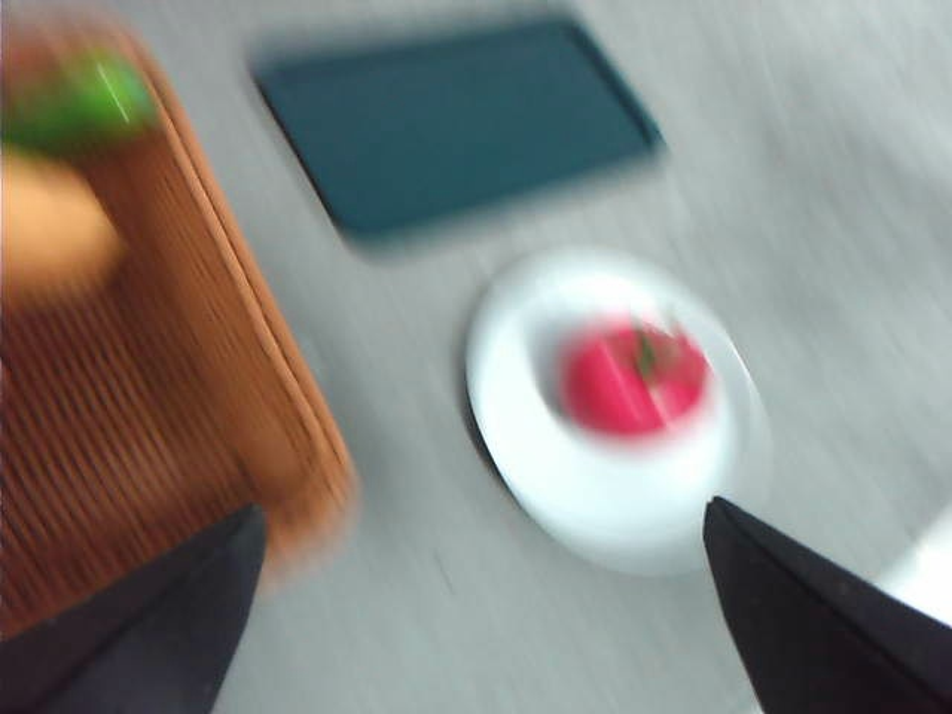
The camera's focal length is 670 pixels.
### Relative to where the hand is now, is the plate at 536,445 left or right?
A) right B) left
A

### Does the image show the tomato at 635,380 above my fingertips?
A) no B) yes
B

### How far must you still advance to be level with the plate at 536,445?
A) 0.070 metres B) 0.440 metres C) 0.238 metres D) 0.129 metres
C

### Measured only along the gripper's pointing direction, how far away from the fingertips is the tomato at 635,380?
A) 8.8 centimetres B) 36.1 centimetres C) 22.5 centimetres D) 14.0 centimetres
C

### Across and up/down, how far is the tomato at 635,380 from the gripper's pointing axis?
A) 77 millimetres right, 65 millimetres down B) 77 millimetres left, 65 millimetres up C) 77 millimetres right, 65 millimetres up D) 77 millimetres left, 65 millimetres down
A

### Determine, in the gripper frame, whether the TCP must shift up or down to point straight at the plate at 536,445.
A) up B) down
B

